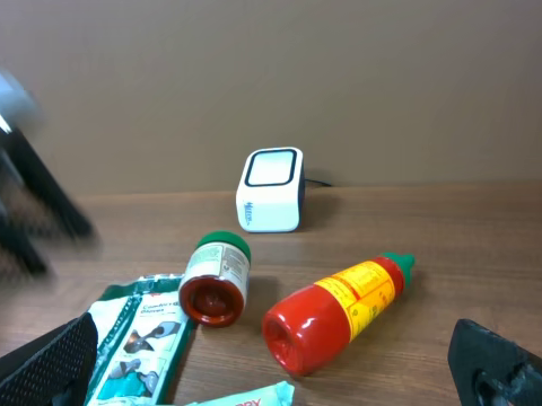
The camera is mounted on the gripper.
From the wrist camera's view, if the gripper slides right, is it moving away from or toward the green packet at (145, 327)?
=> away from
Pushed sideways the long way to the frame's border, which border does the green packet at (145, 327) hit, right or left?
=> right
